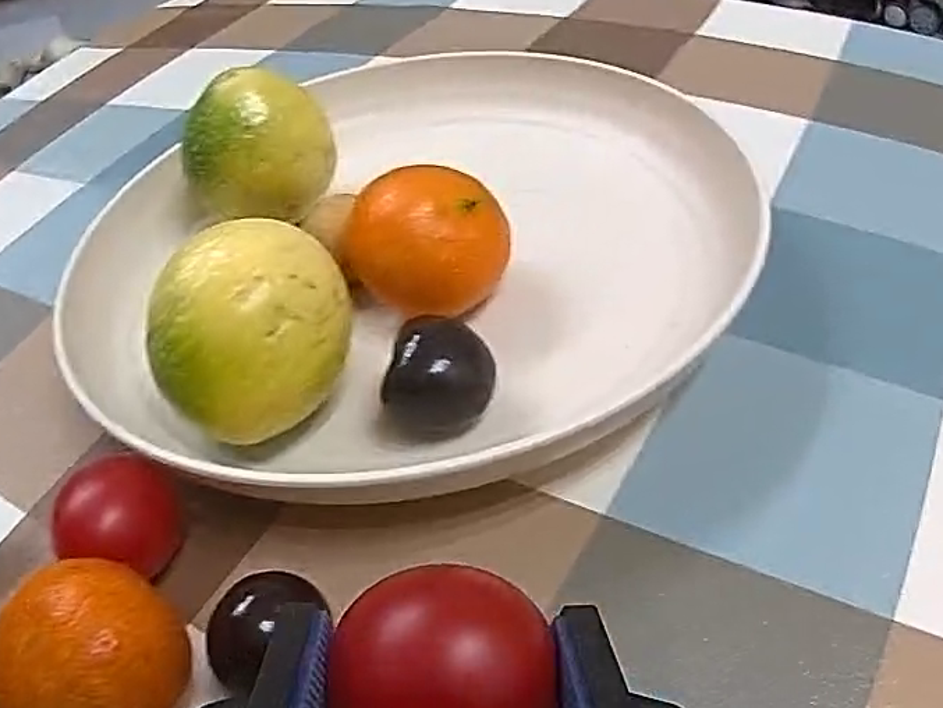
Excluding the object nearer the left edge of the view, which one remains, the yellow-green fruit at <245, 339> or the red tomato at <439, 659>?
the red tomato
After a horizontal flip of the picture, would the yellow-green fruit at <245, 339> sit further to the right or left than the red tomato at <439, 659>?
right
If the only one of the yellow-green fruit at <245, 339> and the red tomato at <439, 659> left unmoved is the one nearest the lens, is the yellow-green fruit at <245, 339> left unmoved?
no
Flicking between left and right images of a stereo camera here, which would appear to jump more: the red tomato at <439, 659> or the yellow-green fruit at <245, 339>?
the red tomato
